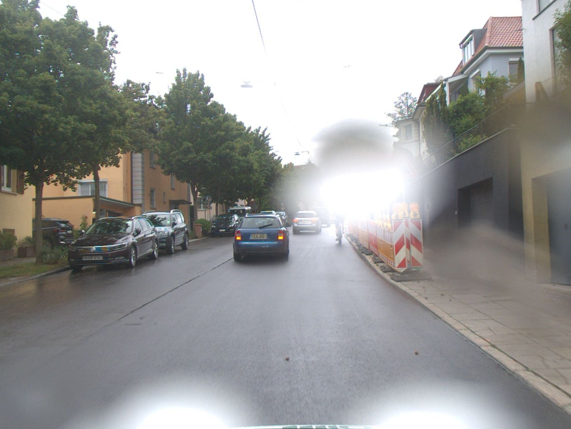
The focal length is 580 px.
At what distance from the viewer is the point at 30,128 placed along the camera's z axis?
17.2m

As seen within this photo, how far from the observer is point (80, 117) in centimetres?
1807

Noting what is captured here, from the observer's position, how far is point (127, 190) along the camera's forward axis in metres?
38.8

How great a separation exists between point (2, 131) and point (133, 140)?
16.0 ft

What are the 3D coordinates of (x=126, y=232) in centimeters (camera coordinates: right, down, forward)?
(-486, 52, 1769)

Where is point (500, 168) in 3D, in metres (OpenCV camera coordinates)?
(4.99, -1.02, 13.28)

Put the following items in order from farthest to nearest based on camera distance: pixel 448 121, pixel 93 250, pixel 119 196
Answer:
1. pixel 119 196
2. pixel 448 121
3. pixel 93 250

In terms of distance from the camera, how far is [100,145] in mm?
21236

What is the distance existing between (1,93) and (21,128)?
1656 millimetres

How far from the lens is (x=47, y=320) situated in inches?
335

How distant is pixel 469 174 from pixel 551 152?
4.05 metres

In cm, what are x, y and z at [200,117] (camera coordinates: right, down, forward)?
(-559, -609, 3810)

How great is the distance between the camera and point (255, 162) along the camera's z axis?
4842 centimetres

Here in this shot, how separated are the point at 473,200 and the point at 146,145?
13071 mm

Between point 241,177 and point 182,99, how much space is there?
11212 millimetres

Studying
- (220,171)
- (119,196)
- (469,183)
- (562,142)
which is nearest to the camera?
(562,142)

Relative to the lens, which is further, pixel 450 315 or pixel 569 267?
pixel 569 267

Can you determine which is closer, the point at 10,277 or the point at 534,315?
the point at 534,315

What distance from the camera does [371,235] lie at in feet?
63.0

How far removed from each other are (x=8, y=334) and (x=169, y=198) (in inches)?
1506

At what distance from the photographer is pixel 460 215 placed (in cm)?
1634

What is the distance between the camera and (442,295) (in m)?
10.1

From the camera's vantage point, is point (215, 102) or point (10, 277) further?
point (215, 102)
